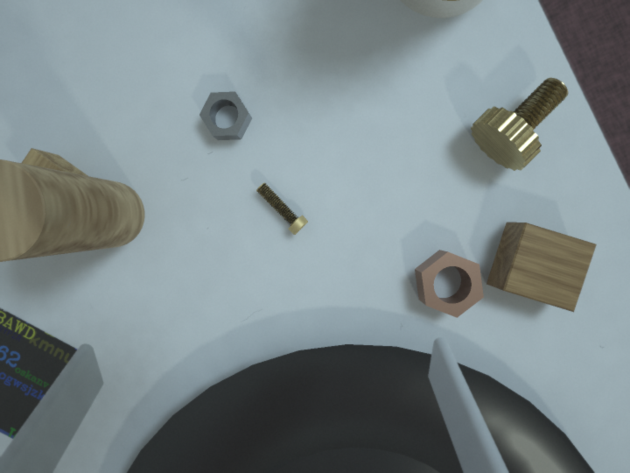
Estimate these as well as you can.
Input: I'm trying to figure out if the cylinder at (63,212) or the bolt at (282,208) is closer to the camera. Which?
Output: The cylinder
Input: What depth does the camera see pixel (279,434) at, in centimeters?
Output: 19.0 centimeters
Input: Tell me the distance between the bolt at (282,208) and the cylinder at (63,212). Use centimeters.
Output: 8.6 centimeters
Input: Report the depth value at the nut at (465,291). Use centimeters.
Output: 18.7 centimeters
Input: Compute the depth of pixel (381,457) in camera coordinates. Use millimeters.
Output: 195 millimeters
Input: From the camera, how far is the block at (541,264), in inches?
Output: 6.9 inches
